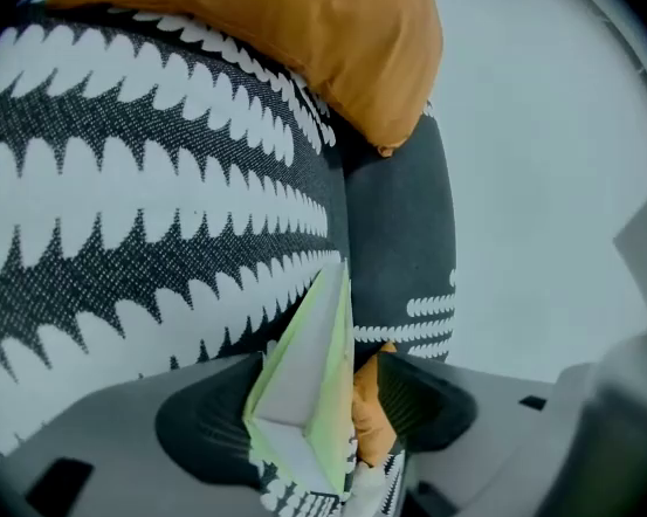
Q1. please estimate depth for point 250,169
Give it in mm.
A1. 113 millimetres

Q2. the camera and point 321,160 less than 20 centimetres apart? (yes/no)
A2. no

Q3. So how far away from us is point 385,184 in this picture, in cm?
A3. 35.9 centimetres

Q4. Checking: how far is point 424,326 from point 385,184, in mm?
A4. 359 millimetres

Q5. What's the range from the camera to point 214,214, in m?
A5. 0.087 metres

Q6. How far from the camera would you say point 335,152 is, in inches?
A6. 12.5 inches

